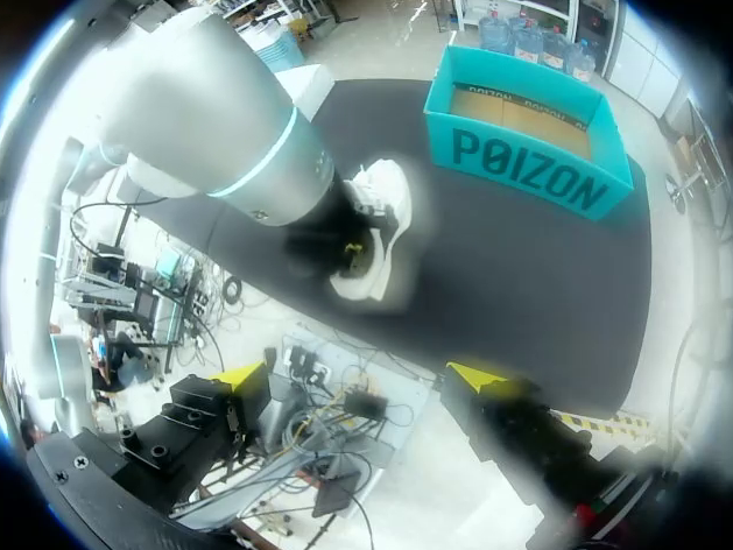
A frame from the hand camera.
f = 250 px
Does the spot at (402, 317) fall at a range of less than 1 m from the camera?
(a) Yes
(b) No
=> a
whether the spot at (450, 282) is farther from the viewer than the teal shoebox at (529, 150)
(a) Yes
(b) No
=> a
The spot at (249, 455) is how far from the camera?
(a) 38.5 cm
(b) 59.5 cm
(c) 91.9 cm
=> c
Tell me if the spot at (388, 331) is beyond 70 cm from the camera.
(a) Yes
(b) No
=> b
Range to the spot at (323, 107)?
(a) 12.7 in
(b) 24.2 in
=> b
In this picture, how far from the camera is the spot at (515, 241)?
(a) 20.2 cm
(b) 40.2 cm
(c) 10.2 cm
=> b
